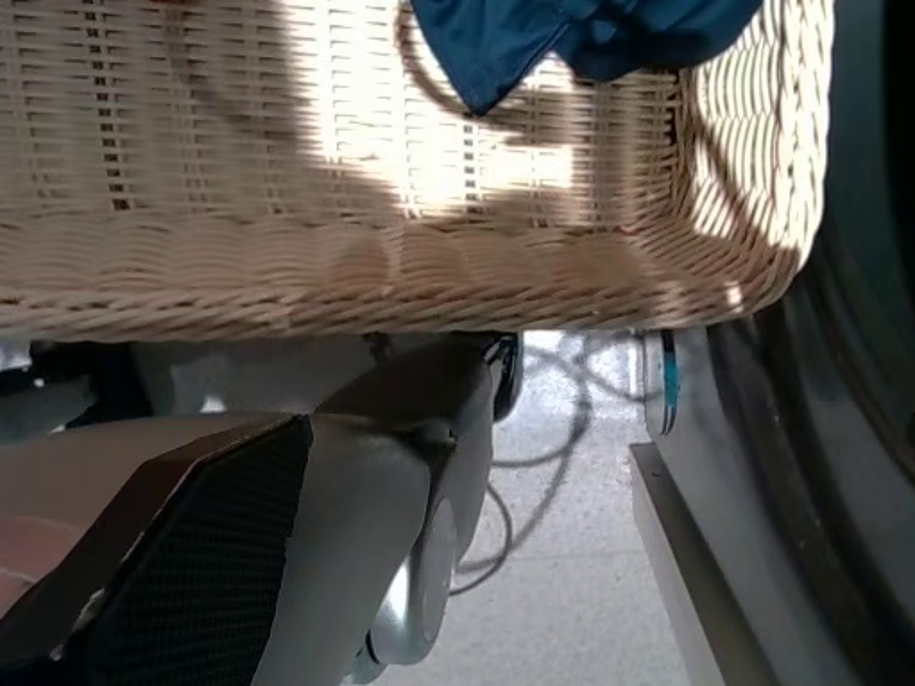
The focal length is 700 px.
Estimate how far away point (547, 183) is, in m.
0.241
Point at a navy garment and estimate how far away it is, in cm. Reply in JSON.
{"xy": [616, 24], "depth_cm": 19.6}
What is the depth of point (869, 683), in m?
0.226
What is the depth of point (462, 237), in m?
0.238
